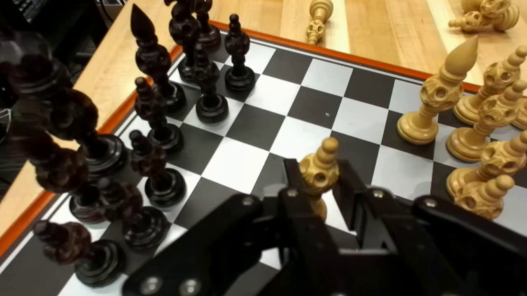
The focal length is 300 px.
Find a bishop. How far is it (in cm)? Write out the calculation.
Location: (430, 98)
Endpoints: (408, 141), (477, 39)
Span in the image = sqrt((477 - 408)^2 + (141 - 39)^2) = 123 px
Physical span: about 8.5 cm
Distance from the camera = focal length * physical span / span in the image = 300 * 8.5 / 123 = 20.7 cm
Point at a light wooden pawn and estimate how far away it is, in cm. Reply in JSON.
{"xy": [319, 174], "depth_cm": 15.6}
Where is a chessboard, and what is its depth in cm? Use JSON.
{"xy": [255, 162], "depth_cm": 23.4}
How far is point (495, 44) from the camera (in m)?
0.34
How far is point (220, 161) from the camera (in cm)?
23.5
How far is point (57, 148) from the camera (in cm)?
16.4
